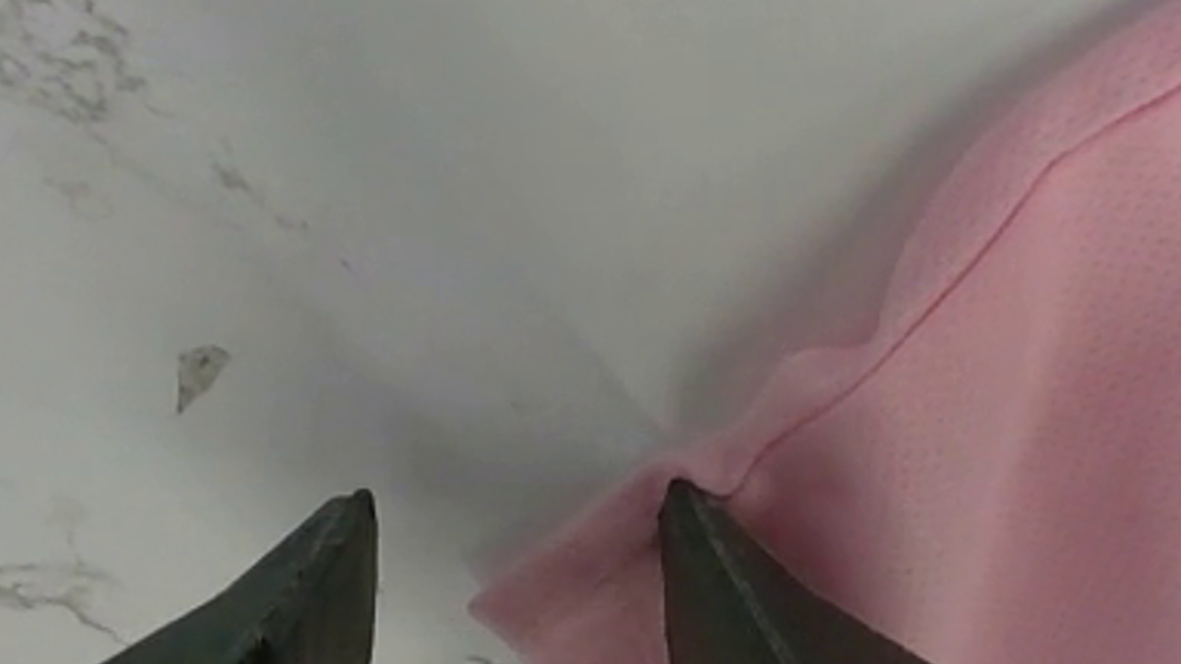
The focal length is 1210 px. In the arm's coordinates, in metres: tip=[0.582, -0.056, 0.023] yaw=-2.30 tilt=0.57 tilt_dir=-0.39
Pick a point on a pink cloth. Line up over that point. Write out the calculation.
Pink cloth: at (1148, 459)
Where the gripper would land: (526, 490)
Offset right in the image ≈ 0.072 m
Offset up in the image ≈ 0.012 m
Image right, in the arm's axes = (cos(yaw), sin(yaw)) = (cos(-2.30), sin(-2.30)) = (-0.666, -0.746)
Image up, in the arm's axes = (-sin(yaw), cos(yaw)) = (0.746, -0.666)
Move = offset right × image right + offset up × image up = 0.072 × (-0.666, -0.746) + 0.012 × (0.746, -0.666) = (-0.039, -0.062) m
Target = tip + move = (0.582, -0.056) + (-0.039, -0.062) = (0.543, -0.118) m
Length of the move = √((-0.039)² + (-0.062)²) = 0.073 m
Lined up before the move (within 0.02 m)? 0.073 ≥ 0.02, so no
